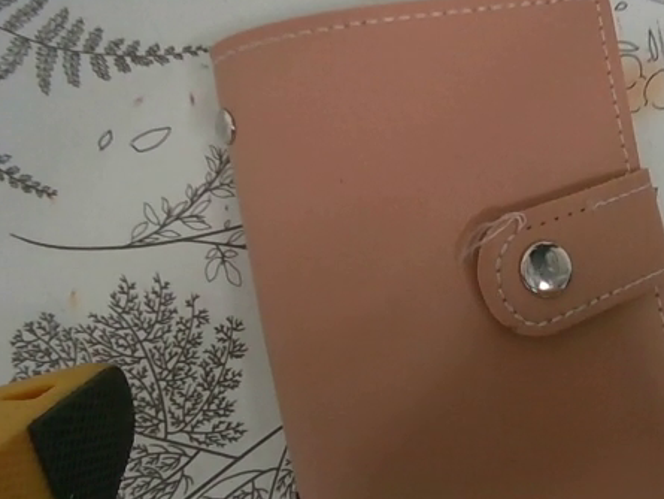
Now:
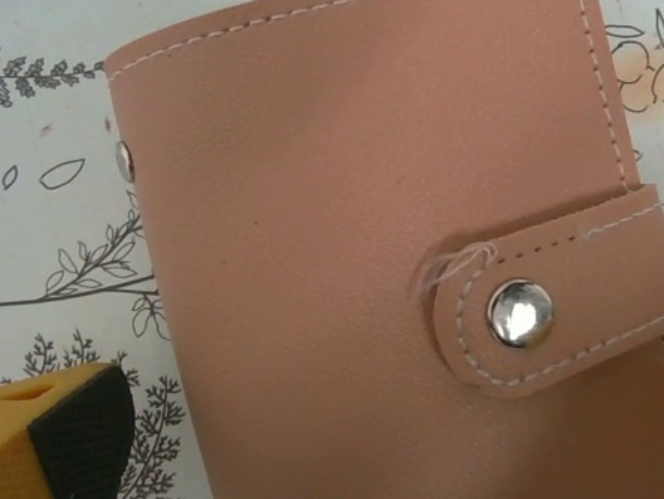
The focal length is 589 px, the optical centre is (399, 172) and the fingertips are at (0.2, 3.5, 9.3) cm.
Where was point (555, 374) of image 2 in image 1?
[574, 317]
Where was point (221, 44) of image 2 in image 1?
[311, 41]
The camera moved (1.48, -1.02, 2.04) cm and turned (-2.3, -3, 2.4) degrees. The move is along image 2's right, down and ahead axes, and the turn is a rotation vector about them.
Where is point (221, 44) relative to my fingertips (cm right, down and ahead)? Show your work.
Match in image 1: (311, 41)
Lens distortion: small
Corrected for the turn = (311, 41) rotated by (2.3, 3, -2.4) degrees = (336, 20)
Disparity in x = 336 − 221 = 115 px
Pixels from centre = 336 − 399 = -63 px
Depth = (focal length × move right − pixels from centre × move ahead) ÷ disparity = (589 × 1.48 − (-63) × 2.04) ÷ 115 = (871.72 − (-128.52)) ÷ 115 = 1000.24 ÷ 115 = 8.7 cm
Right of the camera = (x − centre x) × depth ÷ focal length = (221 − 399) × 8.7 ÷ 589 = -2.6 cm
Down from the camera = (y − centre y) × depth ÷ focal length = (44 − 172) × 8.7 ÷ 589 = -1.9 cm
From the fingertips = (right, down, depth) − fingertips = (-2.6, -1.9, 8.7) − (0.2, 3.5, 9.3) = (-2.8, -5.4, -0.6) cm
Between the fingers? no
